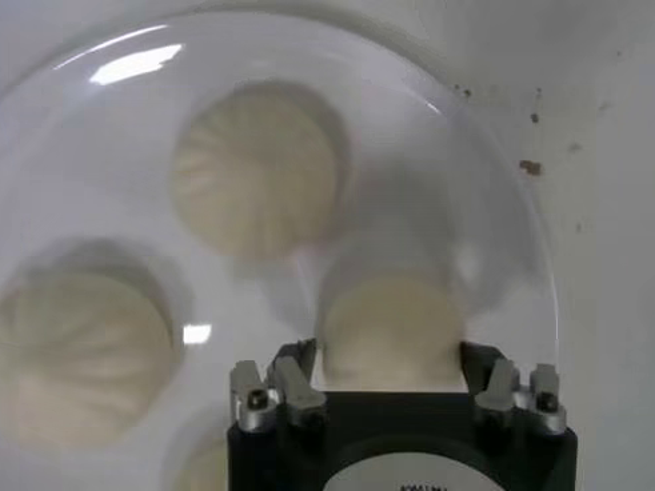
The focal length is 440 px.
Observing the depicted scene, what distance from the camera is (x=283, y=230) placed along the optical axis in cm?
22.3

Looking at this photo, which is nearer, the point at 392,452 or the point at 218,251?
the point at 392,452

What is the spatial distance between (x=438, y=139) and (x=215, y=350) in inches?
6.33

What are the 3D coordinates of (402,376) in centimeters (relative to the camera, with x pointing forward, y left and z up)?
(22.1, -3.8, -6.7)

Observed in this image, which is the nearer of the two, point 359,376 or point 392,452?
point 392,452

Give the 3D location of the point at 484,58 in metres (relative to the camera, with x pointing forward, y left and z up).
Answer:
(0.253, -0.092, 0.110)

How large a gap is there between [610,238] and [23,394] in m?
0.310

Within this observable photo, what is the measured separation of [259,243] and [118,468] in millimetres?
133

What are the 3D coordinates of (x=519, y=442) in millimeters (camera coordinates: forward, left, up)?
(141, -64, -66)

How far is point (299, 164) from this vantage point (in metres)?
0.219

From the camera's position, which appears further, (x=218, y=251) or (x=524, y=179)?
(x=524, y=179)

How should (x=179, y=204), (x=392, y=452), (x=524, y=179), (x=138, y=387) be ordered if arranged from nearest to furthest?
(x=392, y=452) → (x=138, y=387) → (x=179, y=204) → (x=524, y=179)

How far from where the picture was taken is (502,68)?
0.253 m

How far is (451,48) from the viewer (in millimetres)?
251

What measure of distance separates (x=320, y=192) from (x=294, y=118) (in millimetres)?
39

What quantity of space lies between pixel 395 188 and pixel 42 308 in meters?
0.174

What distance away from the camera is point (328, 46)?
22.0 cm

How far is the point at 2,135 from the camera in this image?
20.8cm

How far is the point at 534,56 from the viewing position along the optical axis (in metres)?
0.255

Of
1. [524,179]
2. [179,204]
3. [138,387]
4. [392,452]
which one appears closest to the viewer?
[392,452]

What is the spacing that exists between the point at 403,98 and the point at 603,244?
154mm

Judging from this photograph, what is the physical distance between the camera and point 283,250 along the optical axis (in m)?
0.227

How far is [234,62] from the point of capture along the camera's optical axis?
0.220m
